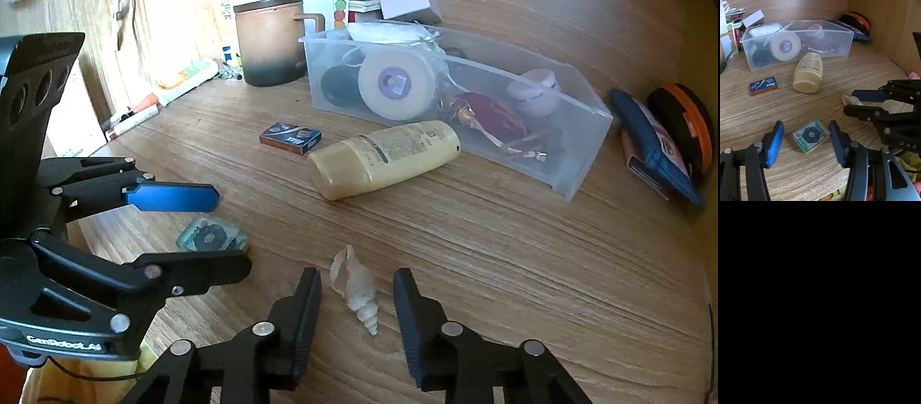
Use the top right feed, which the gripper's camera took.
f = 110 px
Q: From the camera's point of view, is the cream bottle at (x=808, y=72) or the small flower-patterned tile at (x=811, y=135) farther away?
A: the cream bottle
Q: depth of the blue staple box at (x=764, y=86)
(in cm)
A: ~16.8 cm
Q: Would a 7.6 cm slot accommodate the cream bottle at (x=808, y=72) widthwise?
A: yes
Q: Judging from the image, how far is the small flower-patterned tile at (x=811, y=135) from the cream bottle at (x=808, y=72)? (in cm)
A: ~9.8 cm
